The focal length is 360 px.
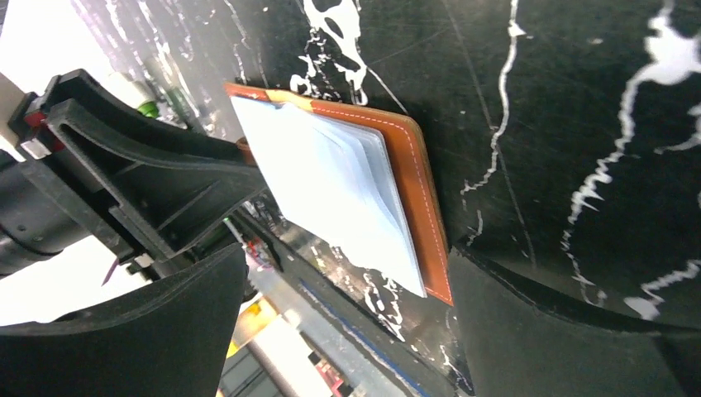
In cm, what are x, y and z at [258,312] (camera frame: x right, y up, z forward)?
(-25.2, -29.9, 97.3)

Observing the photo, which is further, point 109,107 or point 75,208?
point 109,107

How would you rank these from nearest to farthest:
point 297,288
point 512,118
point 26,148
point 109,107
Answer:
point 512,118 < point 26,148 < point 109,107 < point 297,288

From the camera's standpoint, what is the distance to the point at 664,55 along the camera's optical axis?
0.063 metres

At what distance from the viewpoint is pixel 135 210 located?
0.638 feet

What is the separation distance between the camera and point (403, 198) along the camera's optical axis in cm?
14.5

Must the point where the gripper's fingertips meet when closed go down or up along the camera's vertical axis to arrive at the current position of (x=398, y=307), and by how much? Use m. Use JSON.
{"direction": "down", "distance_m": 0.052}

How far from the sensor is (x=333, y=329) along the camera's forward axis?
0.483m

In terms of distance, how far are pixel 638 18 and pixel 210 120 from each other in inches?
12.31

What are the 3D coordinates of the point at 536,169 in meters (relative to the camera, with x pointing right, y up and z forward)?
(0.050, 0.009, 0.097)

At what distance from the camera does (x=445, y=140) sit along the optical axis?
0.116m

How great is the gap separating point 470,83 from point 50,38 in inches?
27.06

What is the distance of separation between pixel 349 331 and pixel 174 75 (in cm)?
31.5

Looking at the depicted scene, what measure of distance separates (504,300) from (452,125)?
53mm

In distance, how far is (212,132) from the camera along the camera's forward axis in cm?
33.6

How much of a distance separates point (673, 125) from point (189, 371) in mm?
124

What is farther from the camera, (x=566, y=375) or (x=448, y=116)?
(x=448, y=116)

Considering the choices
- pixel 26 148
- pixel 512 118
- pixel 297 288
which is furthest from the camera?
pixel 297 288

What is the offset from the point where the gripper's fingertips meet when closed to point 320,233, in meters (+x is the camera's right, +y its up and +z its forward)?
(-0.018, -0.001, 0.079)

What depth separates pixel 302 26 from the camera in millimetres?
136

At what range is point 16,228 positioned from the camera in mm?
184

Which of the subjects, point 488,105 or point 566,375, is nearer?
point 566,375

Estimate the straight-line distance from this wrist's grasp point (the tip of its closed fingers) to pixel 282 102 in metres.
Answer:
0.081

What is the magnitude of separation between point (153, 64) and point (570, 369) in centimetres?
40.4

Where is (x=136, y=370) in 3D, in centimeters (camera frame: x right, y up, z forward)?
(-4.3, -3.4, 7.2)

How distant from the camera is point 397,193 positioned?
0.142 m

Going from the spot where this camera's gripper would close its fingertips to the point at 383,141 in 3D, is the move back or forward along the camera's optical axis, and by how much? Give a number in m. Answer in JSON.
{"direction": "back", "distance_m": 0.019}
